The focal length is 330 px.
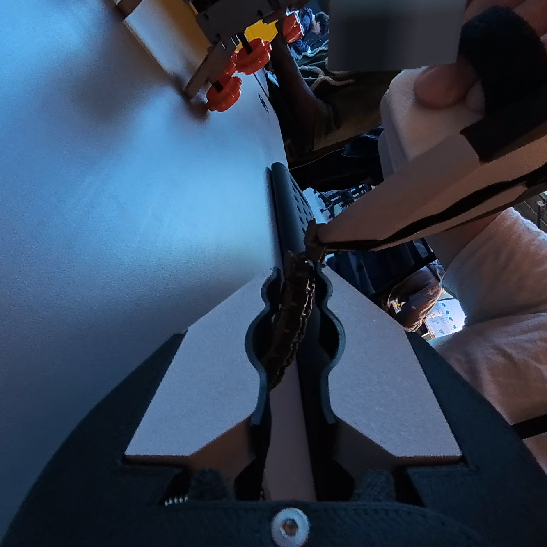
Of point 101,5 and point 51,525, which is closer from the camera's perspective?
point 51,525

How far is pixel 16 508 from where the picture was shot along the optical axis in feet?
0.26

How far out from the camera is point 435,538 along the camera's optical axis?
0.144 feet

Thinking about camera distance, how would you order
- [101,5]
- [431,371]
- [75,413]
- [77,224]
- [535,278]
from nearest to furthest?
1. [431,371]
2. [75,413]
3. [77,224]
4. [101,5]
5. [535,278]

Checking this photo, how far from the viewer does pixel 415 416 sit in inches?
2.62

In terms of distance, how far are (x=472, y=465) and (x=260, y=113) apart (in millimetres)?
596

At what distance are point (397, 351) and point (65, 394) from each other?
0.10 meters

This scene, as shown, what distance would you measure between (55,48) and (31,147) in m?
0.07

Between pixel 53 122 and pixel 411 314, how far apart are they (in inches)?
76.65

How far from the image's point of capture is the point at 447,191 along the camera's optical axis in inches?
4.66

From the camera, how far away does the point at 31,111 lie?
0.14m

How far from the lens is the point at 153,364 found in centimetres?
8.7

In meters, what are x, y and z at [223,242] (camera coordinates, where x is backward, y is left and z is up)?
(-0.242, 0.034, 0.021)

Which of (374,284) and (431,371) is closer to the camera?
(431,371)

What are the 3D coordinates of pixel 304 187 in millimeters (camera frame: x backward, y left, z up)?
(-1294, -130, 325)

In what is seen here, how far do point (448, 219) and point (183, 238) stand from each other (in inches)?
5.53

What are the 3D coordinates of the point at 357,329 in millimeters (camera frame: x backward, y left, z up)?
(-94, -25, -16)

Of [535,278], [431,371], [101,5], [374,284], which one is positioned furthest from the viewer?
[374,284]

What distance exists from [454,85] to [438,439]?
4.87 inches

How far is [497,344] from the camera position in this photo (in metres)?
0.35

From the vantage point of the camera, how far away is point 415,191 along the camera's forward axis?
0.12 metres

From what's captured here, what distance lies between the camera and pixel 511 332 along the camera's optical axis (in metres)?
0.35

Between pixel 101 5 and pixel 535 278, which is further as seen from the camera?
pixel 535 278
